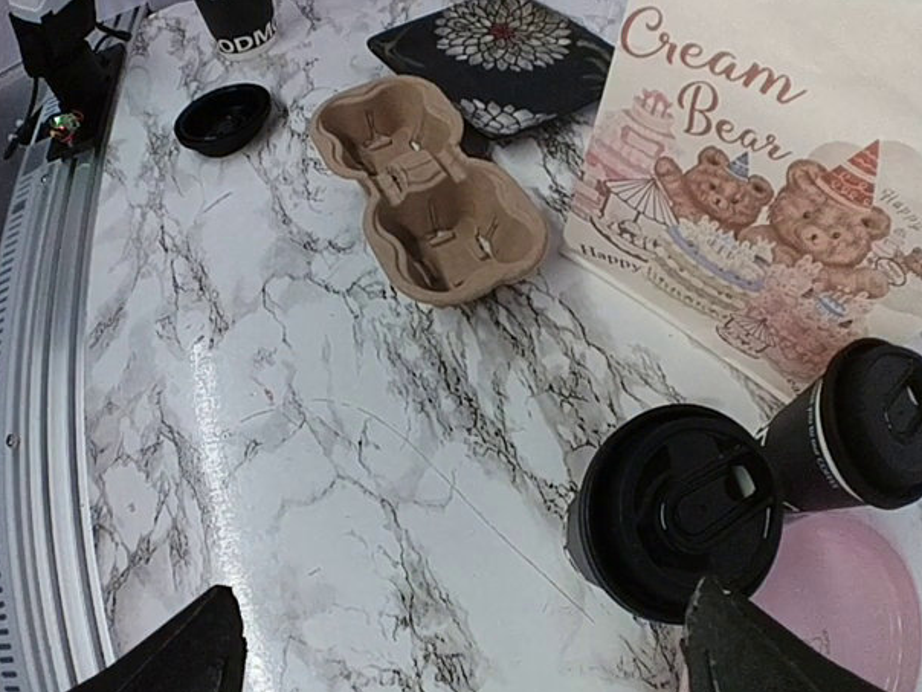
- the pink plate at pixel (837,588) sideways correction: 9.8 inches right.
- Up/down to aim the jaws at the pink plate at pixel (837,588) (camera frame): Down.
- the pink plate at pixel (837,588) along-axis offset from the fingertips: 4.2 inches.
